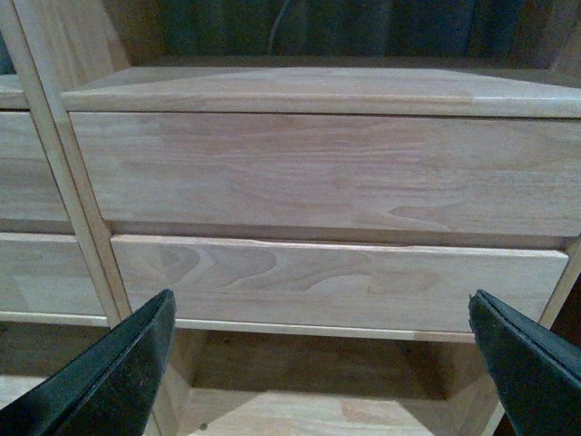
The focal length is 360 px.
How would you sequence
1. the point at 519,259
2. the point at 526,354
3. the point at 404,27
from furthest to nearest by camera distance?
the point at 404,27 > the point at 519,259 > the point at 526,354

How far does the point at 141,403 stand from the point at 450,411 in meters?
0.830

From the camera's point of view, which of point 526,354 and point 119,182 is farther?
point 119,182

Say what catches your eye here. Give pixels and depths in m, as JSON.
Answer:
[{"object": "wooden floor", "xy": [300, 400], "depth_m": 0.760}]

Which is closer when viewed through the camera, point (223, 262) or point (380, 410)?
point (223, 262)

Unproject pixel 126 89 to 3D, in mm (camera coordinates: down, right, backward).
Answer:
(-137, -168, -369)

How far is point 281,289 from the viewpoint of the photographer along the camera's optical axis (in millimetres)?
473

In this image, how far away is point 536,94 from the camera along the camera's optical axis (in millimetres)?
336

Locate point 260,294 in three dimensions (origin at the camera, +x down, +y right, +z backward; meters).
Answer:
(0.096, -0.041, -0.481)

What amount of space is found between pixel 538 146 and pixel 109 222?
48.2 cm

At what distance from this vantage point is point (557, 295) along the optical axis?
17.57 inches

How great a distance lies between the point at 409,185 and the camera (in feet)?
1.245

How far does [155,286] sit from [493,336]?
18.24 inches

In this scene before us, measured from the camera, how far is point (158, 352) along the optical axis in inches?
3.51

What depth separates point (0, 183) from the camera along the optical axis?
41.7cm

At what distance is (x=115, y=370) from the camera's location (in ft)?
0.235

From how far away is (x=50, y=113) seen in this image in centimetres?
36.5

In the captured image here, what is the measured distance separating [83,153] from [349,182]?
0.945 ft
